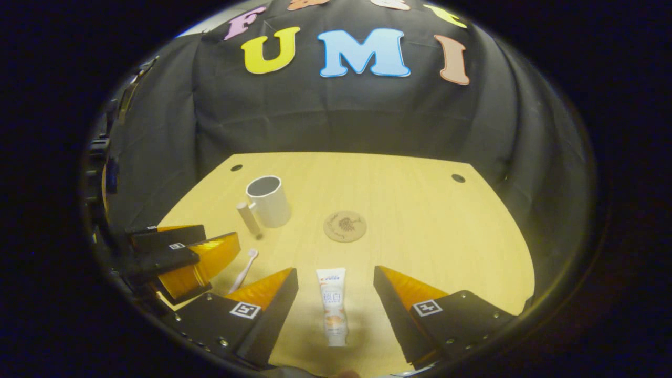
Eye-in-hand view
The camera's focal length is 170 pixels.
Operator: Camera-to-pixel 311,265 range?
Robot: Somewhere near 281 millimetres.
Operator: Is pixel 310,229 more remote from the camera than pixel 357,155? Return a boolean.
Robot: false
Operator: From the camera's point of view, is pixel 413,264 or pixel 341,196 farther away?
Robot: Pixel 341,196.
